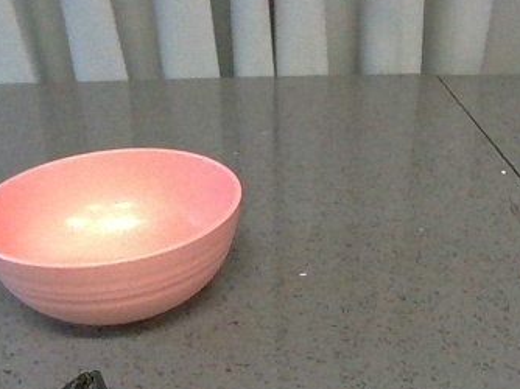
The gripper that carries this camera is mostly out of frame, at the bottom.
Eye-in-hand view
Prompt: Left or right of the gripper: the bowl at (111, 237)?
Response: Left

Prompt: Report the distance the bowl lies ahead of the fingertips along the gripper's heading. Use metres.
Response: About 0.253 m

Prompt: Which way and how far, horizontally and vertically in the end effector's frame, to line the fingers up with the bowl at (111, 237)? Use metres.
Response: Left 0.118 m and down 0.115 m

